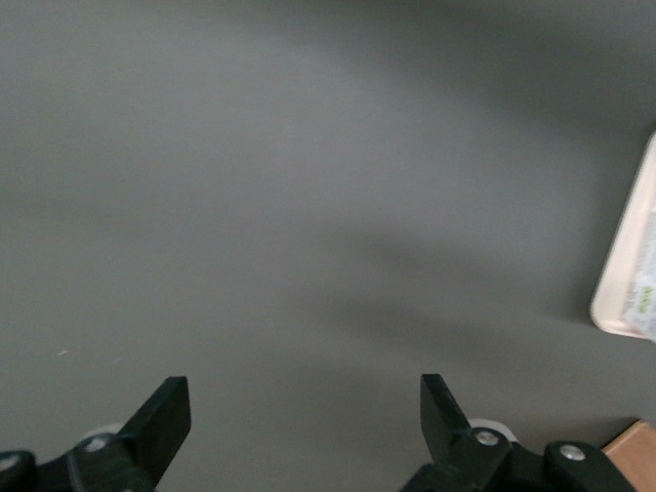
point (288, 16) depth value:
44.7 cm
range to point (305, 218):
50.6 cm
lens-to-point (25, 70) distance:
48.3 cm
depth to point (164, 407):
12.6 cm
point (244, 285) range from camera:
53.6 cm
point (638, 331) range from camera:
50.9 cm
